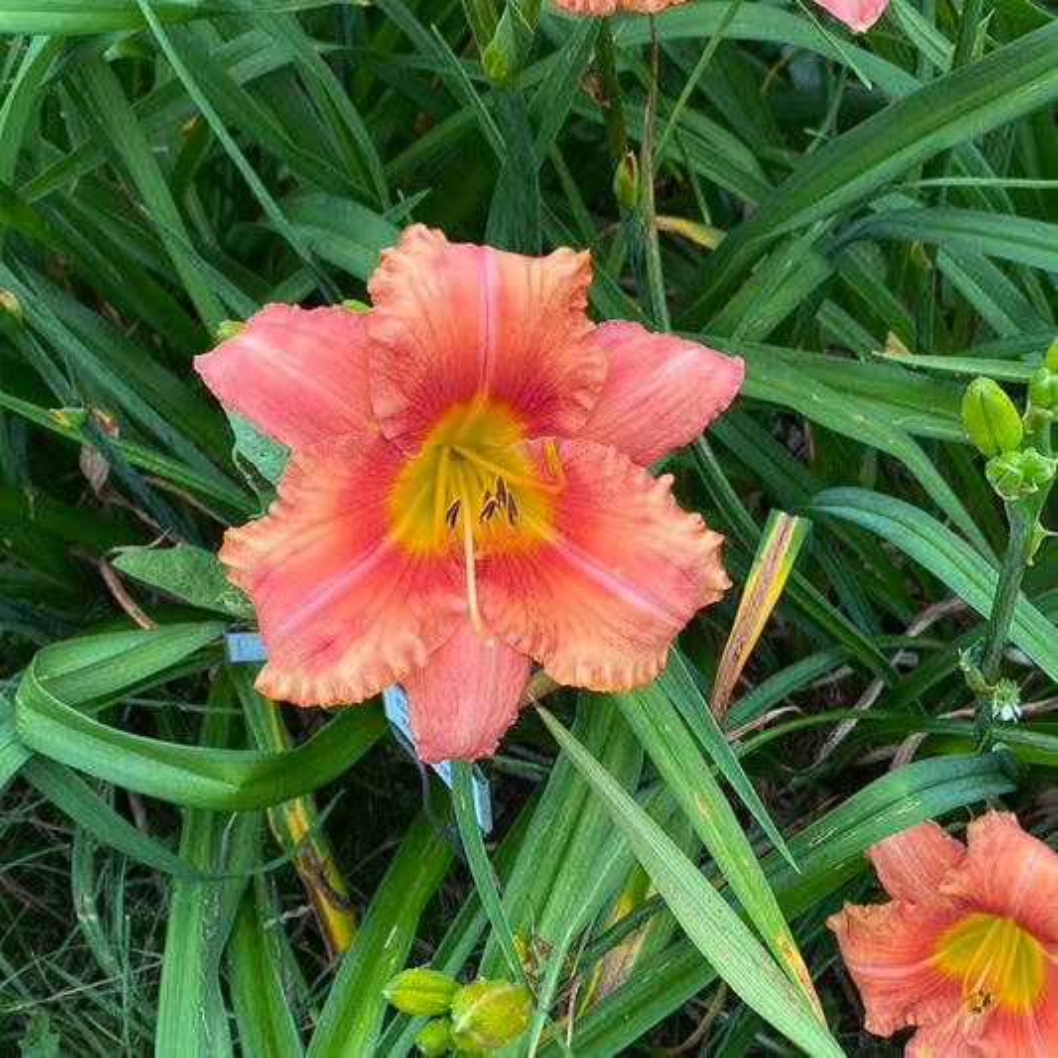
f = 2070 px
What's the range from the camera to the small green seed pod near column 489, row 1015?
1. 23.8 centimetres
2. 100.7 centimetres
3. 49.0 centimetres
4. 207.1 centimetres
3
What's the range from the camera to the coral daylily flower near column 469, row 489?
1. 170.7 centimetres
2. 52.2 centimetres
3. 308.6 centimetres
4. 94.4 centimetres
2
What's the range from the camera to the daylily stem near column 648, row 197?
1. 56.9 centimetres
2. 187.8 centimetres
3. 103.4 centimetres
1
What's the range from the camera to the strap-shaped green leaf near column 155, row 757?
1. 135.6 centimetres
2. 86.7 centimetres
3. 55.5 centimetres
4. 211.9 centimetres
3
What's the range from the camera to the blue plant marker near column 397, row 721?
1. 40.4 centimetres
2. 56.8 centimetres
2
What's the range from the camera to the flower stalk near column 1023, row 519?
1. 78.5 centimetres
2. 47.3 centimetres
2
